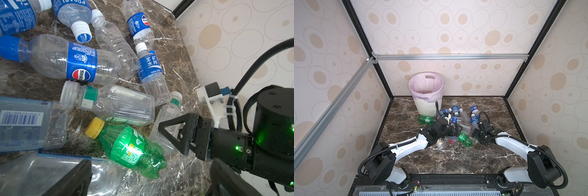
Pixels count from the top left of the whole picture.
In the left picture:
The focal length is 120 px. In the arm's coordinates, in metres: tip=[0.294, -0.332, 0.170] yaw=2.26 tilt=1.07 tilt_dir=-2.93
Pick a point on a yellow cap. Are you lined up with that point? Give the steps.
Yellow cap: pixel (95, 128)
Going straight down, the gripper lands at: (99, 162)
Gap right in the image ≈ -0.013 m
Gap up in the image ≈ 0.046 m
Image right, in the arm's axes = (cos(yaw), sin(yaw)) = (cos(2.26), sin(2.26)) = (-0.636, 0.772)
Image up, in the arm's axes = (-sin(yaw), cos(yaw)) = (-0.772, -0.636)
Move = gap right · image right + gap up · image up = -0.013 · (-0.636, 0.772) + 0.046 · (-0.772, -0.636) = (-0.027, -0.039) m
New position = tip + move = (0.294, -0.332) + (-0.027, -0.039) = (0.267, -0.371) m
Length of the move = √((-0.027)² + (-0.039)²) = 0.047 m
Lined up (within 0.02 m)? 0.047 ≥ 0.02, so no
